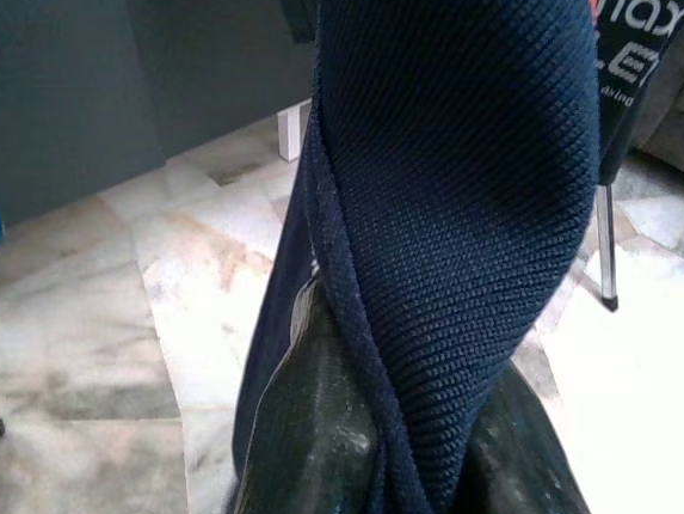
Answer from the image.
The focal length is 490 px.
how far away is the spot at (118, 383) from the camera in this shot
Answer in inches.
about 32 in
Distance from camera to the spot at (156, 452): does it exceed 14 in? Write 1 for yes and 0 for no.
1
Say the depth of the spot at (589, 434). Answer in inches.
about 32 in
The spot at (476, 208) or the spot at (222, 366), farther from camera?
the spot at (222, 366)
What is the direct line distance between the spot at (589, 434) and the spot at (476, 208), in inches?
about 36 in
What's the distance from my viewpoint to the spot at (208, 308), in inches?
about 36 in
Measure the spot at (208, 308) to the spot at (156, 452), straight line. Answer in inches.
about 10 in
